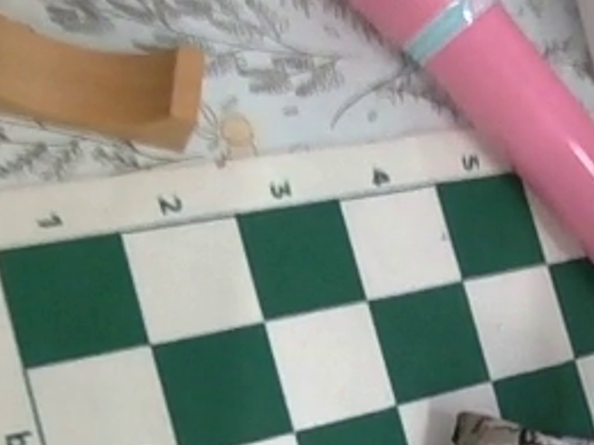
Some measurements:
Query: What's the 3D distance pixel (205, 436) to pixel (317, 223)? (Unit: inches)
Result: 3.2 inches
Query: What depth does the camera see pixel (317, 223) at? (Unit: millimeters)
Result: 340 millimeters
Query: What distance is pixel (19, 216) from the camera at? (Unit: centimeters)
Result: 31.3 centimeters
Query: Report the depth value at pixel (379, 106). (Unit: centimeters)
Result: 36.2 centimeters
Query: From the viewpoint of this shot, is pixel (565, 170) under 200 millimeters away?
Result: no
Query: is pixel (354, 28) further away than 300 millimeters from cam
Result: yes
